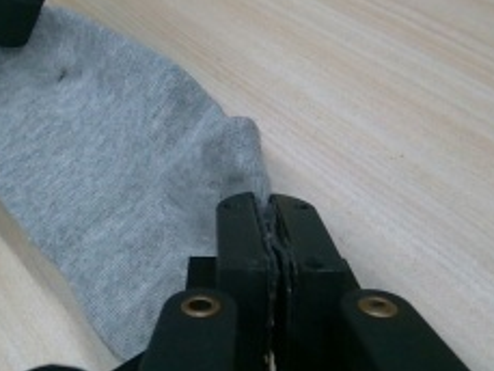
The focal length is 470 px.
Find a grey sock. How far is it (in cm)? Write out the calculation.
Pixel: (106, 149)
Endpoints: (24, 229), (163, 58)
Size in pixels = √((163 - 24)² + (229 - 58)²) = 220 px
True size ≈ 8.4 cm
Depth = focal length · true size / size in pixels = 470 · 8.4 / 220 = 17.9 cm
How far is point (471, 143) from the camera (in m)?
0.171
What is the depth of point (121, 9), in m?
0.238
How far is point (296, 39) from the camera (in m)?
0.209
